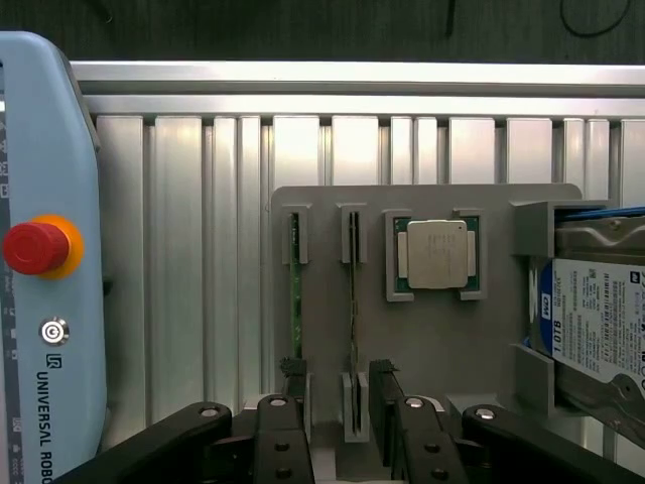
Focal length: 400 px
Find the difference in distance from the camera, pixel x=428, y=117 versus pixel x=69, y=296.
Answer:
Roughly 0.040 m.
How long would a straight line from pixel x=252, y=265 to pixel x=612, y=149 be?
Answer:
Roughly 0.264 m.
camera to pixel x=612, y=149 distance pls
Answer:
Roughly 0.276 m.
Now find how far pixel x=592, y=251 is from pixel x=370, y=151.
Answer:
Roughly 0.142 m.
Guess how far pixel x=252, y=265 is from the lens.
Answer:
Roughly 0.269 m.
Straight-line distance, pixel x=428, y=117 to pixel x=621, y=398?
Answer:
Roughly 0.193 m.
